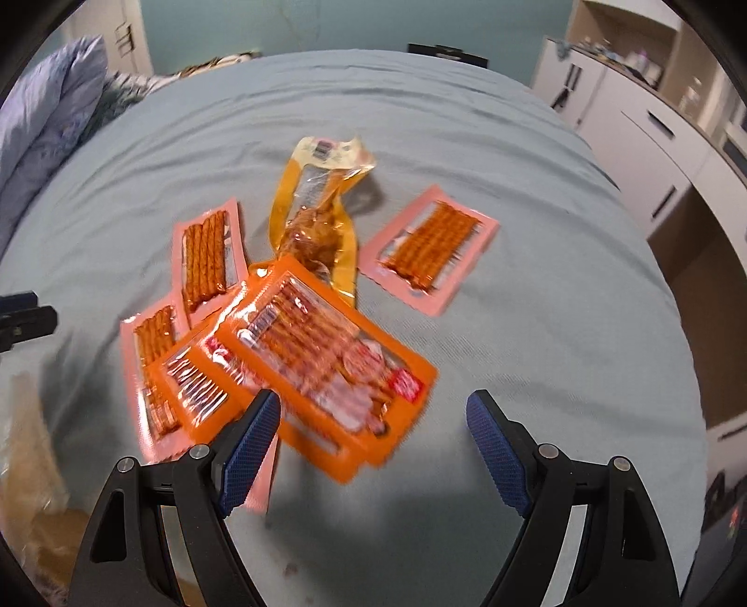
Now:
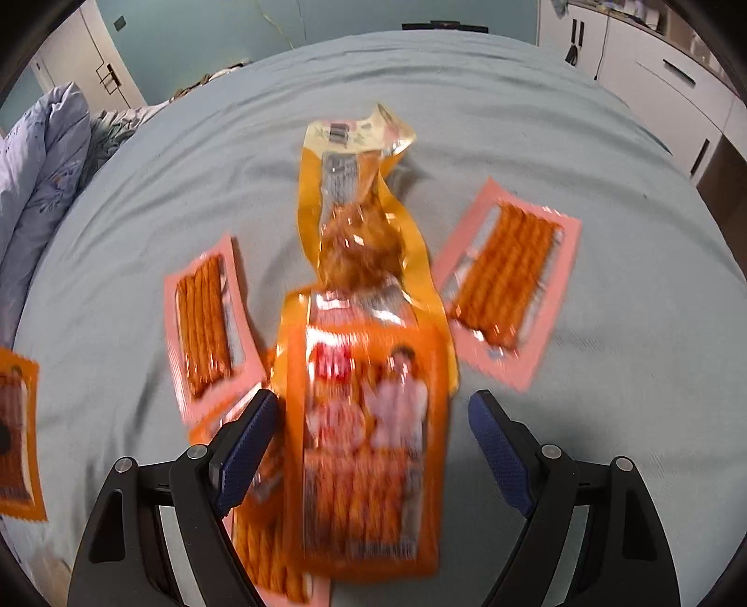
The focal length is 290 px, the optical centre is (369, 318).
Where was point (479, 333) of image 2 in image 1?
[405, 277]
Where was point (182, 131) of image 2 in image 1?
[194, 109]
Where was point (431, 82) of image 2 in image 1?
[413, 106]
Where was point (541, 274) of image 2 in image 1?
[458, 249]
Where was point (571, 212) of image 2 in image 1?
[494, 215]
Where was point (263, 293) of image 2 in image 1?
[256, 239]
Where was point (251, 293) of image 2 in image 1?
[247, 238]
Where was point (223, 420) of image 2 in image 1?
[212, 320]
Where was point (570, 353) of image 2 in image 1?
[473, 302]
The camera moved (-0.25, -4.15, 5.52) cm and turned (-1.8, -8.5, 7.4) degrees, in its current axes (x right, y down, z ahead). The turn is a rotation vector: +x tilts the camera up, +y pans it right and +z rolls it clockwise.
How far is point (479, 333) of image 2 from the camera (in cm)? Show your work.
In image 1: (405, 277)
Lens distortion: small
Without the rotation = (405, 277) rotated by (1.8, 8.5, -7.4) degrees = (444, 259)
Disparity in y = 259 - 333 = -74 px
Pixels from centre = 259 - 318 = -59 px
Depth = (focal length * move down - pixels from centre * move ahead) / disparity = (290 * (-4.15) - (-59) * 5.52) / (-74) = (-1203.5 - (-325.68)) / (-74) = -877.82 / (-74) = 11.9 cm
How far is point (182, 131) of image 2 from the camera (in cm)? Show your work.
In image 1: (194, 109)
Lens distortion: too large to triangulate
Estimated depth: about 31.7 cm
